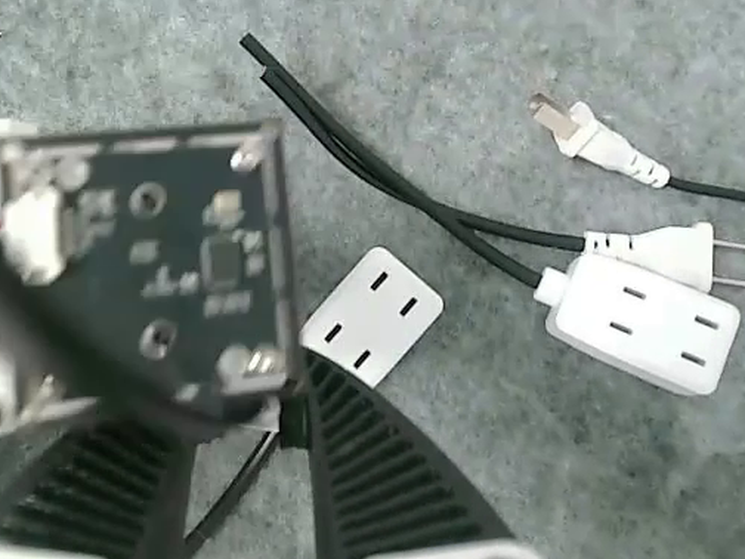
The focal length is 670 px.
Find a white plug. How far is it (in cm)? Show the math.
Position in the image: (648, 326)
Edge pixels: (615, 365), (653, 272)
Apparent span = sqrt((653 - 615)^2 + (365 - 272)^2) = 100 px
Physical span: about 3.1 cm
Distance from the camera = focal length * physical span / apparent span = 670 * 3.1 / 100 = 20.8 cm
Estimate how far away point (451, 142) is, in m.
0.239
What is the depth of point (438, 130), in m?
0.240
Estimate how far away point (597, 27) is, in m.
0.242
